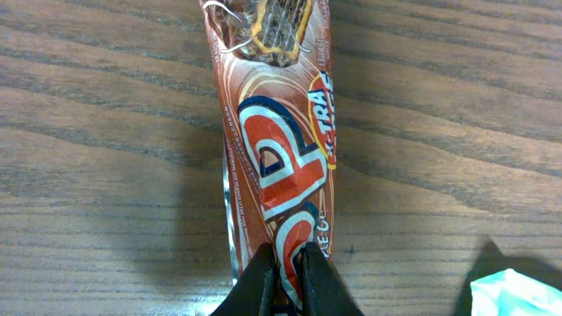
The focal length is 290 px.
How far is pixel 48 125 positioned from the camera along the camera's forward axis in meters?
0.099

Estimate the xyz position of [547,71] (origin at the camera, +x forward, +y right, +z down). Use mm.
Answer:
(121, 113, -37)

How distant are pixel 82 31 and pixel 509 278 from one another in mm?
190

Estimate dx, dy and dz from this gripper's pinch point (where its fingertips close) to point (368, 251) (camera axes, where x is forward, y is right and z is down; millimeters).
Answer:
(19, 35, 4)

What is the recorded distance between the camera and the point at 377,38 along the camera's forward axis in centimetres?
11.2

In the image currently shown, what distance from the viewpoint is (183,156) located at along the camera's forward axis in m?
0.105

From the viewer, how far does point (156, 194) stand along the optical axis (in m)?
0.104

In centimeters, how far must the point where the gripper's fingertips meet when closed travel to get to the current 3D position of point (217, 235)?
2.7

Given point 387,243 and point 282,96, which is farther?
point 387,243

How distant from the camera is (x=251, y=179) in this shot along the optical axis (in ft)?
0.269

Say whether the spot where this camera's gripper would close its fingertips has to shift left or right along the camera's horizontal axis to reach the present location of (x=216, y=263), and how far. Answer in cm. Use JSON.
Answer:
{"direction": "left", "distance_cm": 2.4}

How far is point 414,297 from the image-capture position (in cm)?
11.7

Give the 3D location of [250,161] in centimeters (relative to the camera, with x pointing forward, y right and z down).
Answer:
(8.2, -0.9, 0.1)

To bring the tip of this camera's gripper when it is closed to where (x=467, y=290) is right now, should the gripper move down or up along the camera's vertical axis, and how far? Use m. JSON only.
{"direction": "down", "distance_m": 0.022}

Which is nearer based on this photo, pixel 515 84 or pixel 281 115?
pixel 281 115

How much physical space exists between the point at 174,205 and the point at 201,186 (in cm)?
1.2

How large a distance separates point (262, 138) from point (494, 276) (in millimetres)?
116

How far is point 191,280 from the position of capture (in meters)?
0.106

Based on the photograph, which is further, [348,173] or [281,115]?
[348,173]

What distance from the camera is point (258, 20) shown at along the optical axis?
80 millimetres

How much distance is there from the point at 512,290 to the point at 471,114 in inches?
2.91

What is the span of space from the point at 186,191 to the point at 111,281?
0.042 meters

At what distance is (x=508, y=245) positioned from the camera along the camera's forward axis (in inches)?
4.77

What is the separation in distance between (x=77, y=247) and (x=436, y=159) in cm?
14.1

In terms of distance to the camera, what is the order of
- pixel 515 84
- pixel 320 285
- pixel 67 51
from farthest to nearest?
pixel 515 84, pixel 67 51, pixel 320 285

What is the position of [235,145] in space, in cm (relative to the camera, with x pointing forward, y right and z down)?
(8.4, -1.4, -0.4)

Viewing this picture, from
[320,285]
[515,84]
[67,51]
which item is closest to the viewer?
[320,285]
